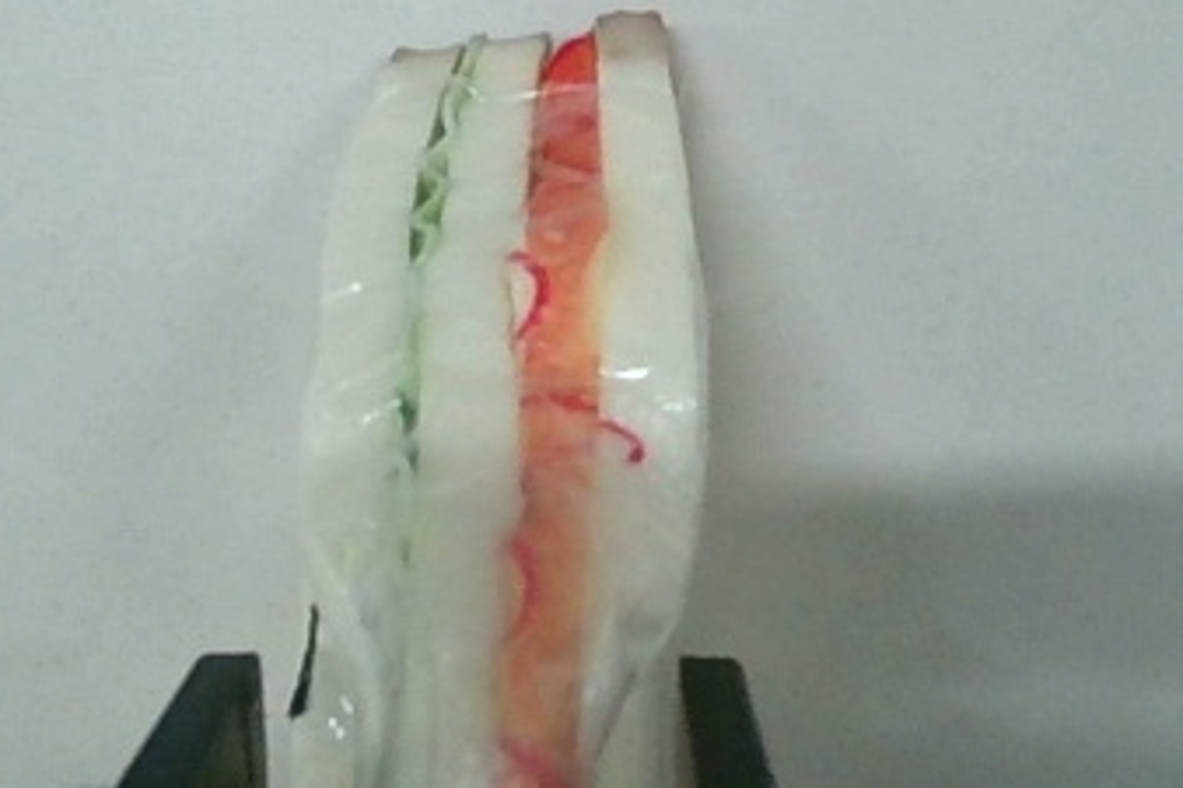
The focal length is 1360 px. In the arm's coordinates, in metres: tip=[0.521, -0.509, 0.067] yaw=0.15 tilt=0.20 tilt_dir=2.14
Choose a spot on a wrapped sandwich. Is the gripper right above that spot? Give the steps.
Wrapped sandwich: at (505, 516)
Going straight down, the gripper lands at: (476, 719)
Gap right in the image ~ 0.006 m
Gap up in the image ~ 0.026 m
Image right, in the arm's axes = (cos(yaw), sin(yaw)) = (cos(0.15), sin(0.15)) = (0.989, 0.149)
Image up, in the arm's axes = (-sin(yaw), cos(yaw)) = (-0.149, 0.989)
Move = gap right * image right + gap up * image up = 0.006 * (0.989, 0.149) + 0.026 * (-0.149, 0.989) = (0.002, 0.027) m
New position = tip + move = (0.521, -0.509) + (0.002, 0.027) = (0.523, -0.482) m
Distance to move = sqrt(0.002**2 + 0.027**2) = 0.027 m
Lined up (within 0.02 m)? 0.027 >= 0.02, so no
